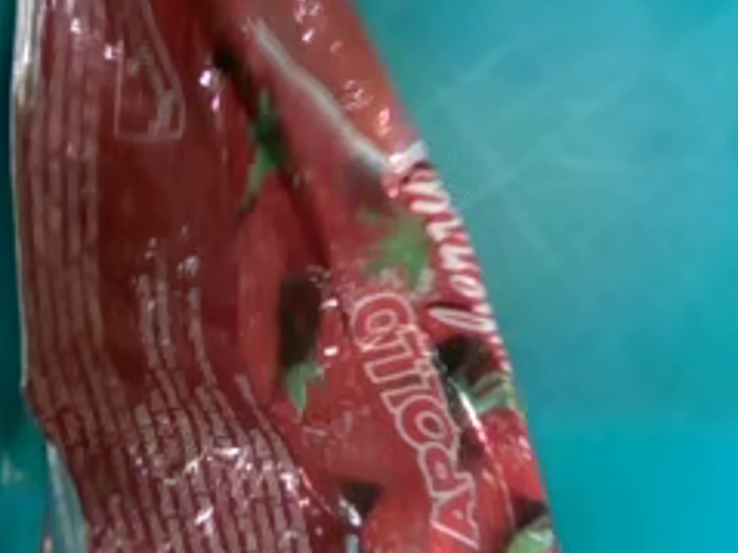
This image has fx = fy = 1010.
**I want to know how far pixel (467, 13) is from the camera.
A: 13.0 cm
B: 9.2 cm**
A

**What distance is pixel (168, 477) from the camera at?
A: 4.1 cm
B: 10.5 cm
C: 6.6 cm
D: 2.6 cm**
B

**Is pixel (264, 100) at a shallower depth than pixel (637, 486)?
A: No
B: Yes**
B

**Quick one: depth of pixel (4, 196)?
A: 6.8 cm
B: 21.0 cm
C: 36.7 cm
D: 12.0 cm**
D

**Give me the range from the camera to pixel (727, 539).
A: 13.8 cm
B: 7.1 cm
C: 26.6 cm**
A

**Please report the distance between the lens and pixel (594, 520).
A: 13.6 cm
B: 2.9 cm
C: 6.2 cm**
A

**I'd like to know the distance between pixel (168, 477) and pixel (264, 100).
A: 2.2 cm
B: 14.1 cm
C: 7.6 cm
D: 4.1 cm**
D

